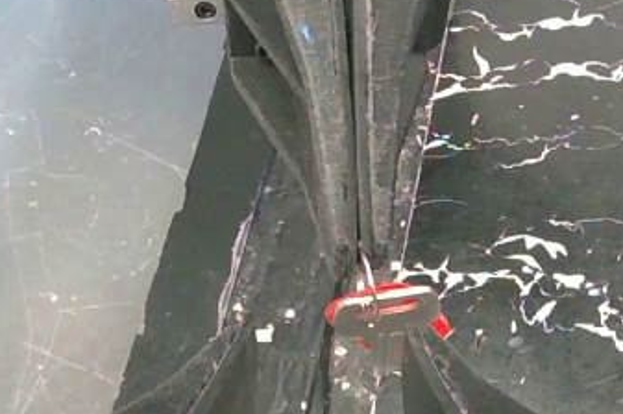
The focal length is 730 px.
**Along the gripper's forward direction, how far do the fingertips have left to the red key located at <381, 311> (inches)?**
0.4 inches

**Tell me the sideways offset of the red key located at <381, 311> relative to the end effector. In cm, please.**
right 1.2 centimeters

